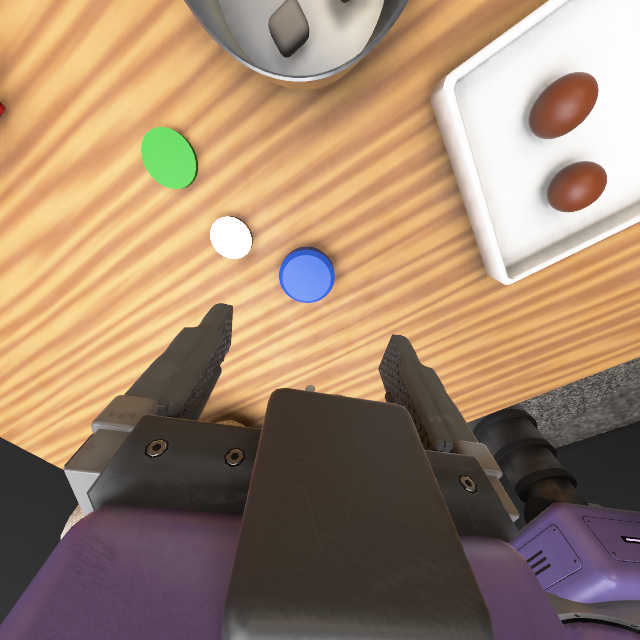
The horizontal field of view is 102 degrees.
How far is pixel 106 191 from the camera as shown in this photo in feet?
0.889

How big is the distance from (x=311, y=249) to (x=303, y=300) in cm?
6.1

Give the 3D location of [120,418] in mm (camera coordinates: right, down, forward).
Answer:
(-56, 28, 72)

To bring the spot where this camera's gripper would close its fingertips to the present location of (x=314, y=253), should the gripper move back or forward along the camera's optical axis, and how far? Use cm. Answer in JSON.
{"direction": "forward", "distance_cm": 12.8}

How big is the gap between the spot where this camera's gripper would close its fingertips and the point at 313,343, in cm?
20.9

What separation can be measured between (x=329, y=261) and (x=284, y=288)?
62 mm

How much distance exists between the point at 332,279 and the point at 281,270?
6.0 centimetres

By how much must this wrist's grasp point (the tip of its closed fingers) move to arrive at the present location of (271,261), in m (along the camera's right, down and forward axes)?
(-0.053, -0.082, 0.150)

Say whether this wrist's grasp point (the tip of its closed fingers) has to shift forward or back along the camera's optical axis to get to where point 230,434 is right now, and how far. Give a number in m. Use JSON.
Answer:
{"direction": "back", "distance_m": 0.092}

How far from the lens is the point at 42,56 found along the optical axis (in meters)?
0.221

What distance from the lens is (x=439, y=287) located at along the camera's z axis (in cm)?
32.5

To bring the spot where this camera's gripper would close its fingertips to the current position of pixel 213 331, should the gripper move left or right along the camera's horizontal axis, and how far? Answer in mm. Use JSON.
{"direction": "left", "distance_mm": 44}

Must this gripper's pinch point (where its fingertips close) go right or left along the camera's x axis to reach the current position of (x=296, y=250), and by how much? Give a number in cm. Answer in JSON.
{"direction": "left", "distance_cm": 2.1}

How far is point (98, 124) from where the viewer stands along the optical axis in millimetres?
244

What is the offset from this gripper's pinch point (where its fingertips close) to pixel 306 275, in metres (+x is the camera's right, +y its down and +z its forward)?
(-0.010, -0.063, 0.138)

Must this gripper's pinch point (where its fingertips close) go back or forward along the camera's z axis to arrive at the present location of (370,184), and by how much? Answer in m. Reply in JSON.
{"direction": "forward", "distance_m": 0.111}

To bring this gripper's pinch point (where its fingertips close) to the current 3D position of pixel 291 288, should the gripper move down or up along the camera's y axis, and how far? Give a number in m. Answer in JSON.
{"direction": "up", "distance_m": 0.049}

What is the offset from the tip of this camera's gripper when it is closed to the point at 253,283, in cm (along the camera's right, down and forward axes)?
(-7.8, -5.8, 16.3)

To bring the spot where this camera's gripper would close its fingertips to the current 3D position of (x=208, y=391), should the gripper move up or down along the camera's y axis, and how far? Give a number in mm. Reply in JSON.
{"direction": "down", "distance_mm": 21}

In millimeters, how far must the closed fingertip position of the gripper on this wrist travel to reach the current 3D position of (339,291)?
178
